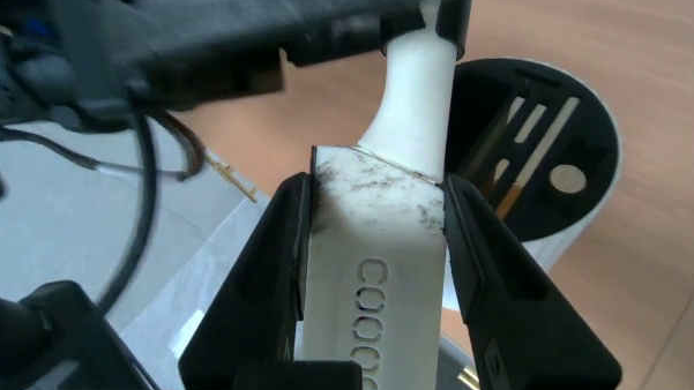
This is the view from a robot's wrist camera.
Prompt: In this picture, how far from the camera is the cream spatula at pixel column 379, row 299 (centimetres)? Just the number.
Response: 12.0

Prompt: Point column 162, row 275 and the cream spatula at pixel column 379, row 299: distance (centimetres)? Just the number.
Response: 162.3

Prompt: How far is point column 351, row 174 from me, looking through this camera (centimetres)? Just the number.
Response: 12.2

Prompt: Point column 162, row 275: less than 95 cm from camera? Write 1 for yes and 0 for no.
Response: 0

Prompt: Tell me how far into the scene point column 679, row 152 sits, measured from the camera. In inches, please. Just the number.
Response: 16.7

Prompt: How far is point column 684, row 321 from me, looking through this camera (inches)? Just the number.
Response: 14.0

